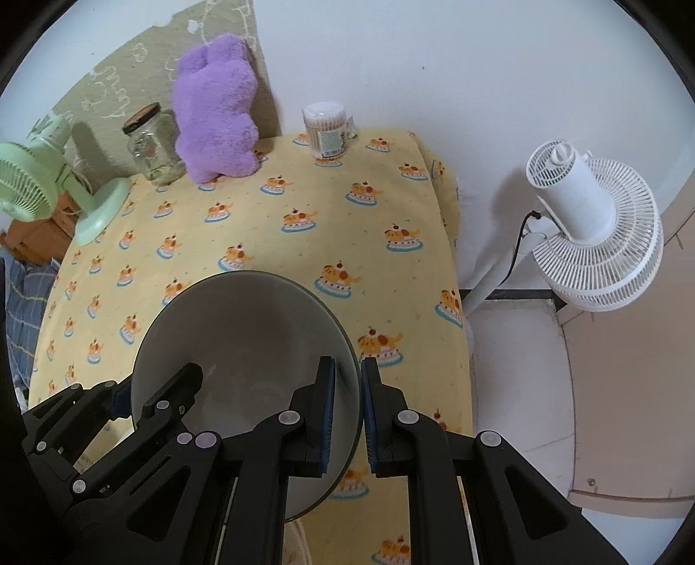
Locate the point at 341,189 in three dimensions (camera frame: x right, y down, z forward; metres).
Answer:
(-0.005, -0.131, 0.304)

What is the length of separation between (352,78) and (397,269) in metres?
0.297

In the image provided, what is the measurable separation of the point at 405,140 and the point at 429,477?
414 millimetres

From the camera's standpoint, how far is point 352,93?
0.316 metres

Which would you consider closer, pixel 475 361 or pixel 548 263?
pixel 548 263

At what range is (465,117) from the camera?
1.093 feet

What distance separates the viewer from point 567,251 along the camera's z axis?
32.2 centimetres

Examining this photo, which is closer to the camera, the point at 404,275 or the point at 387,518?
the point at 387,518

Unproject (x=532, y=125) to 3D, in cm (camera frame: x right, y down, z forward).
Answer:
(33.0, -30.4, 31.1)

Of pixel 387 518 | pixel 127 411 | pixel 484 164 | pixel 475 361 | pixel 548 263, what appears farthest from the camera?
pixel 475 361

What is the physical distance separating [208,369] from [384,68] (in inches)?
16.44

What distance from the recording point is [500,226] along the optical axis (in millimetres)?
571

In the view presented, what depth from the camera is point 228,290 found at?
0.453 ft

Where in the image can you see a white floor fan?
(600, 230)

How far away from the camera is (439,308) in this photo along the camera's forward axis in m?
0.235

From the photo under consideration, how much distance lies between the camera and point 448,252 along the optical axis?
266mm

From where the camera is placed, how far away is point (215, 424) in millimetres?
145

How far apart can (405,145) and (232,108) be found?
24.8 cm
